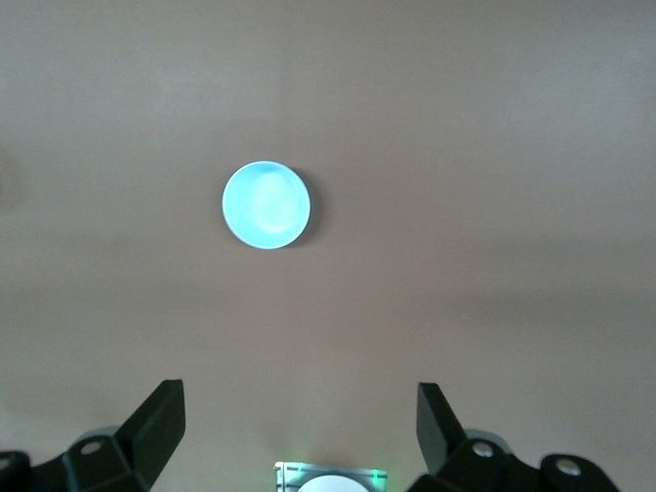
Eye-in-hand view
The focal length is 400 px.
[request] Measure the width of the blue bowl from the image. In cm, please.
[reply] about 12.1 centimeters
